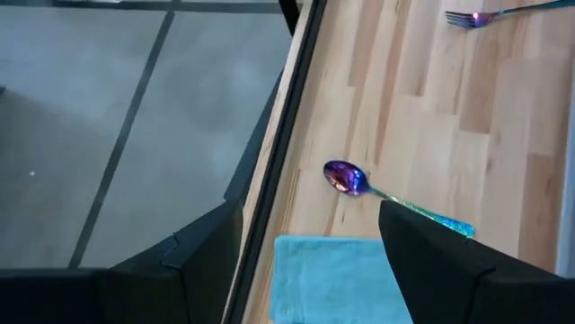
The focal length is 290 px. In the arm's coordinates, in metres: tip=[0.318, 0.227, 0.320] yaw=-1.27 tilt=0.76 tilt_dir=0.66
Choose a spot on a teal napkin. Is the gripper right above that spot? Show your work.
Teal napkin: pixel (334, 284)
Where the gripper would land: (372, 255)
Error right in the picture: about -0.052 m
Error up in the picture: about -0.036 m
Picture right, in the arm's axes = (cos(yaw), sin(yaw)) = (cos(-1.27), sin(-1.27)) = (0.296, -0.955)
Picture up, in the arm's axes = (-sin(yaw), cos(yaw)) = (0.955, 0.296)
Move = error right * picture right + error up * picture up = -0.052 * (0.296, -0.955) + (-0.036) * (0.955, 0.296) = (-0.050, 0.039) m
New position = tip + move = (0.318, 0.227) + (-0.050, 0.039) = (0.268, 0.266) m
Length of the move = sqrt((-0.050)^2 + 0.039^2) = 0.063 m
Lined up (within 0.02 m)? 0.063 >= 0.02, so no
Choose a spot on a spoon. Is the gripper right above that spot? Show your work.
Spoon: pixel (346, 176)
Where the gripper would land: (372, 255)
Error right in the picture: about -0.022 m
Error up in the picture: about 0.103 m
Picture right, in the arm's axes = (cos(yaw), sin(yaw)) = (cos(-1.27), sin(-1.27)) = (0.296, -0.955)
Picture up, in the arm's axes = (-sin(yaw), cos(yaw)) = (0.955, 0.296)
Move = error right * picture right + error up * picture up = -0.022 * (0.296, -0.955) + 0.103 * (0.955, 0.296) = (0.092, 0.051) m
New position = tip + move = (0.318, 0.227) + (0.092, 0.051) = (0.410, 0.278) m
Length of the move = sqrt(0.092^2 + 0.051^2) = 0.105 m
Lined up (within 0.02 m)? 0.105 >= 0.02, so no
